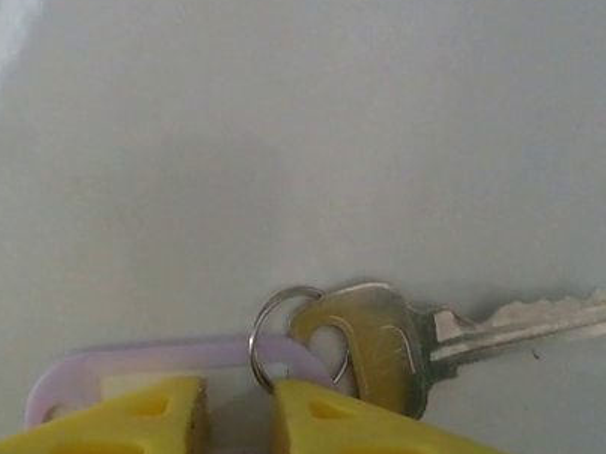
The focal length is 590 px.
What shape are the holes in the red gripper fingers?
The fingers are yellow, not red.
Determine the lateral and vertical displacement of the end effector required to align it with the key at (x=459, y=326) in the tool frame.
The move is 0.036 metres to the right and 0.009 metres up.
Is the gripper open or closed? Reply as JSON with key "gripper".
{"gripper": "open"}
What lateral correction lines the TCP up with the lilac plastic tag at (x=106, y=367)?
From here, 0.021 metres to the left.
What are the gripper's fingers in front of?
A lilac tag and part of a key
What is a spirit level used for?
It is used to check whether a surface is perfectly horizontal or vertical.
